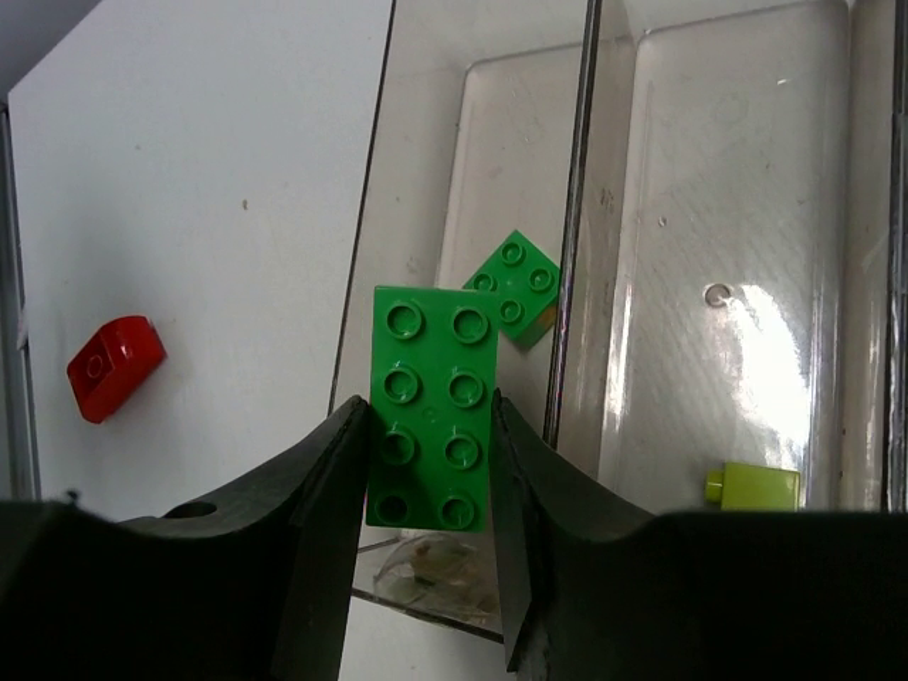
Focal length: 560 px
Measured at the fingertips, my distance to the red lego at column 121, row 355 is 9.4 in.
The camera sees the dark green lego brick at column 433, row 336 at a depth of 5.5 in.
